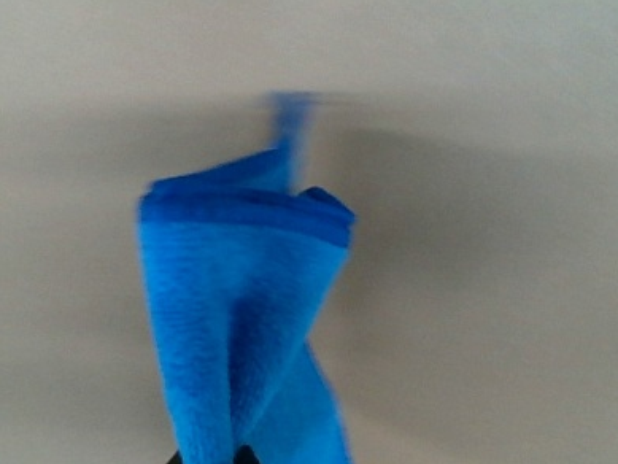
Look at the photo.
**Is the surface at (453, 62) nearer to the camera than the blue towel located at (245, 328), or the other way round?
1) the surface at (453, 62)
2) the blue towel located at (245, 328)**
2

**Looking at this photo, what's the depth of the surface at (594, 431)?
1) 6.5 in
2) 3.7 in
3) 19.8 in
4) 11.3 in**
4

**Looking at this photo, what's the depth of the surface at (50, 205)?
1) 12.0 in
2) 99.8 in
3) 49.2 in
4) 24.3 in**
1

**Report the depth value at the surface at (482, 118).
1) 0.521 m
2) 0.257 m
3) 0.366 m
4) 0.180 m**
2

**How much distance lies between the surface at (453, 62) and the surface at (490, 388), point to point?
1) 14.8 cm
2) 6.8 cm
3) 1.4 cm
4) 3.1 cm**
1

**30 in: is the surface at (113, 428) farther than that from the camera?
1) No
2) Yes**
1

